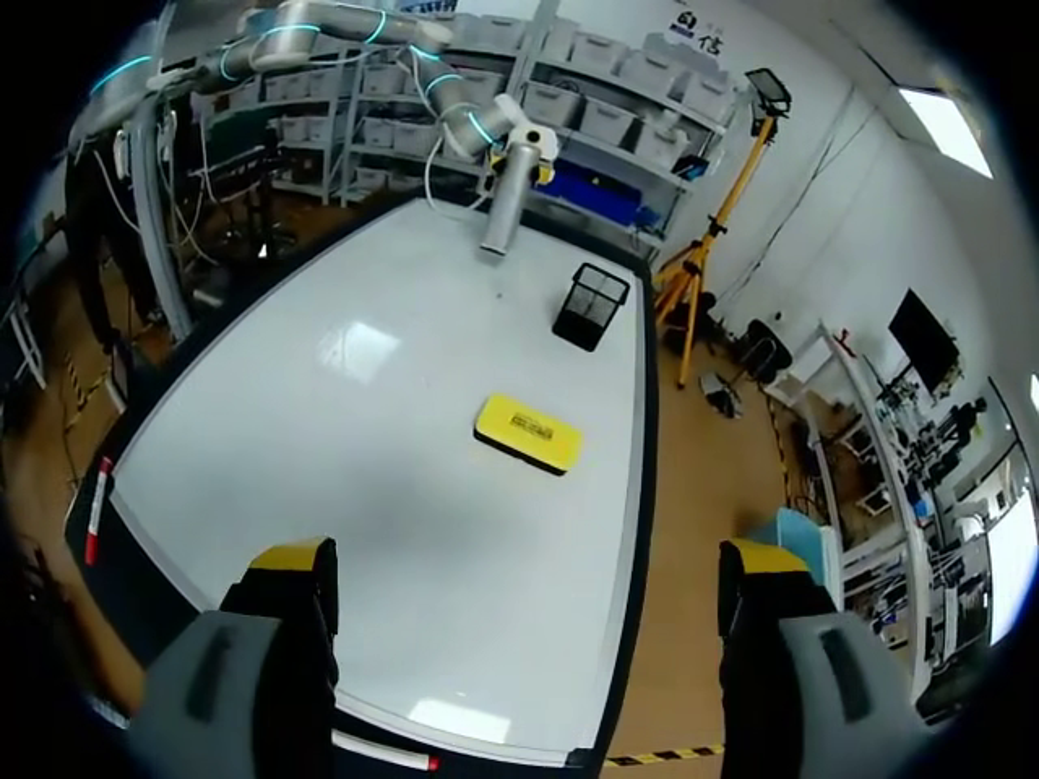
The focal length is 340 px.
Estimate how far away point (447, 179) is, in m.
1.99
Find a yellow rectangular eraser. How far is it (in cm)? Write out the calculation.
Location: (510, 426)
Endpoints: (481, 413), (577, 457)
Span in pixels = sqrt((577 - 481)^2 + (457 - 413)^2) = 106 px
True span ≈ 11.0 cm
Distance from the camera = focal length * true span / span in pixels = 340 * 11.0 / 106 = 35.3 cm
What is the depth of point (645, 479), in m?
0.39
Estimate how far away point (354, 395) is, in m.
0.34
